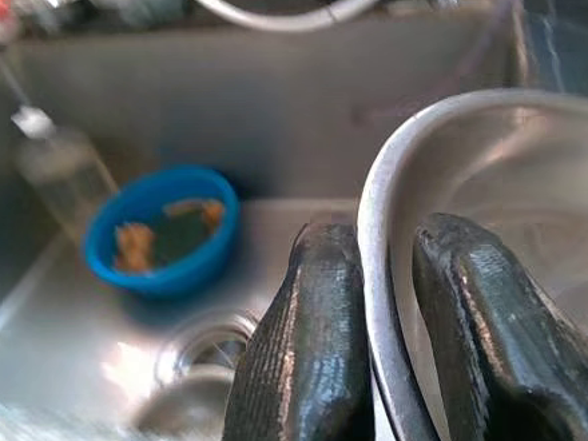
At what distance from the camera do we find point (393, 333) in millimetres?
81

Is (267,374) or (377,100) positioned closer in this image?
(267,374)

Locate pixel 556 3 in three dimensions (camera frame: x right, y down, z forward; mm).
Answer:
(190, -157, 366)

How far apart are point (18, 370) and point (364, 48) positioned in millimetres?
460

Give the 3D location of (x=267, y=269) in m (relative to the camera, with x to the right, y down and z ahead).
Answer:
(-0.028, 0.052, 0.588)

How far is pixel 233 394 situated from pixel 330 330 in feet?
0.045

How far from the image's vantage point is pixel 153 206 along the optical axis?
641 mm

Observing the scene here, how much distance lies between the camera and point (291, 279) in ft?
0.246

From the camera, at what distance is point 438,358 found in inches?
3.04

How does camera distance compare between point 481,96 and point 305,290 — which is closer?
point 305,290

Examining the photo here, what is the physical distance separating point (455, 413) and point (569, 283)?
4.61 inches

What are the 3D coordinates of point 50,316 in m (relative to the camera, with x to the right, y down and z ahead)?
(-0.262, 0.102, 0.599)

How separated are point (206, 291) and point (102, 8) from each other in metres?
0.319

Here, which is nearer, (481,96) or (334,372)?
(334,372)

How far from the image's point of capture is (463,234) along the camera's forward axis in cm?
8.1

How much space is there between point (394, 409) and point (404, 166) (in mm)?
62

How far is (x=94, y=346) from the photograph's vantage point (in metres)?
0.560

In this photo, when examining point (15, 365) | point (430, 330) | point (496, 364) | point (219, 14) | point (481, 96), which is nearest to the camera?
point (496, 364)

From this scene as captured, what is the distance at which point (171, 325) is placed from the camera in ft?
1.840

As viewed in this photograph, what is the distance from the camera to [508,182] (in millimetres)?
163

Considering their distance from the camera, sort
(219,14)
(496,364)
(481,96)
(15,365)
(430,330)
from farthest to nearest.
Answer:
(15,365) > (219,14) > (481,96) > (430,330) > (496,364)

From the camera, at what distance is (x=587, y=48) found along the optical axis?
1.052 ft
